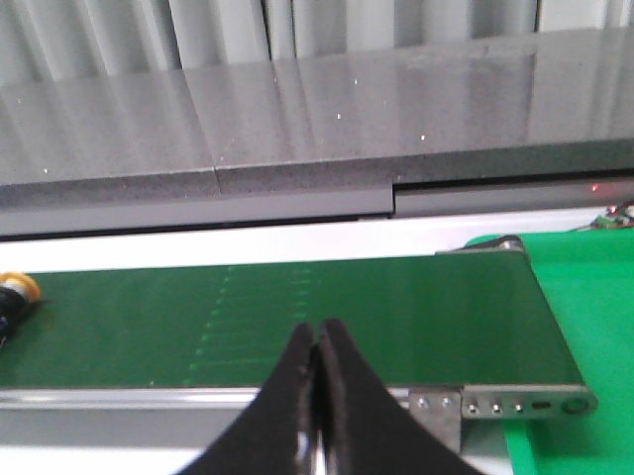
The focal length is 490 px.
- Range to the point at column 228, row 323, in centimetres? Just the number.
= 39.7
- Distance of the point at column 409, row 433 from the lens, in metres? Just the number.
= 0.070
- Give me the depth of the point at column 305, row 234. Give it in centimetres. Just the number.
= 62.3
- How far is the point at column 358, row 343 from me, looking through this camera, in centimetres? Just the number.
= 36.0
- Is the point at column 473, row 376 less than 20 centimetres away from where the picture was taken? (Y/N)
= N
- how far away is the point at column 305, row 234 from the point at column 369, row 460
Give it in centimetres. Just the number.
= 56.0
